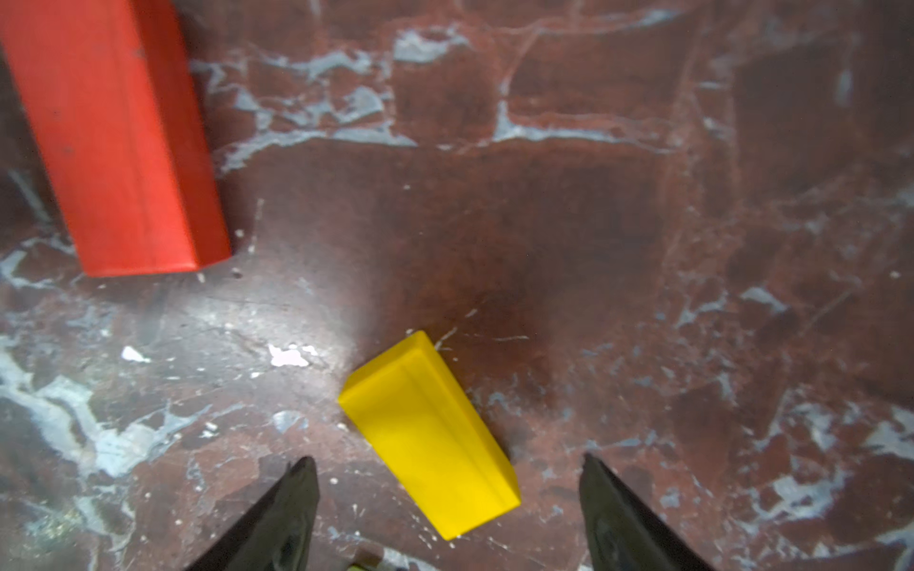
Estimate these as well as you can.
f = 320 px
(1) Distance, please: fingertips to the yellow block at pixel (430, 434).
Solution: 1.1 centimeters.
